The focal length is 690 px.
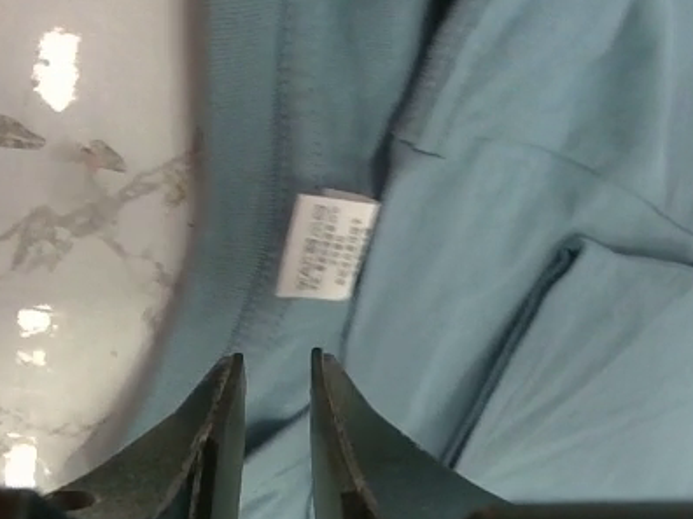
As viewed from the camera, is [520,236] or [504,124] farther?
[520,236]

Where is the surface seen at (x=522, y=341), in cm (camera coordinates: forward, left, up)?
(24.8, -6.2, -2.9)

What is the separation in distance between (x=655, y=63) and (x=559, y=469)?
8.47 inches

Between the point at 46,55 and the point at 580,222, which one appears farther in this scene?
the point at 580,222

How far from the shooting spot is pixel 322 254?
0.513 feet

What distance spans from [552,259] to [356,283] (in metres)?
0.099

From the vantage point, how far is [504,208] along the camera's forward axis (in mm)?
221

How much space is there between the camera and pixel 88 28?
0.396 feet

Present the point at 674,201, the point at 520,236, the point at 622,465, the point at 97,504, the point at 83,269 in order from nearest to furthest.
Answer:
the point at 97,504, the point at 83,269, the point at 520,236, the point at 674,201, the point at 622,465

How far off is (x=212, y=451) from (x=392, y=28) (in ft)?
0.340

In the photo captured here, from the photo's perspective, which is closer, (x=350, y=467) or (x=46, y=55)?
(x=350, y=467)

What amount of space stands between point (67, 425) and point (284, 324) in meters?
0.058

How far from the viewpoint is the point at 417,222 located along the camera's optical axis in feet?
0.602

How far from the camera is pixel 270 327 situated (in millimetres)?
174

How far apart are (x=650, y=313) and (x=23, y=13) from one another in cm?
28.0

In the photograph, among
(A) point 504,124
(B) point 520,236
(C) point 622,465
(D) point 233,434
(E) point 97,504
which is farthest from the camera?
(C) point 622,465

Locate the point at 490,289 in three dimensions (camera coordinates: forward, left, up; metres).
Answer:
(0.237, -0.048, -0.010)

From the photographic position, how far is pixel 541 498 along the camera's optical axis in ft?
1.175

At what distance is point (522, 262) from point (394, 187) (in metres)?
0.093

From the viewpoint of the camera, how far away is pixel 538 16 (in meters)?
0.156

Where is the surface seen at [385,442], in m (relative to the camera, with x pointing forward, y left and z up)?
(0.096, -0.005, -0.026)

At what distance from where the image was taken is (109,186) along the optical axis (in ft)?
0.447

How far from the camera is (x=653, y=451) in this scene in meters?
0.432
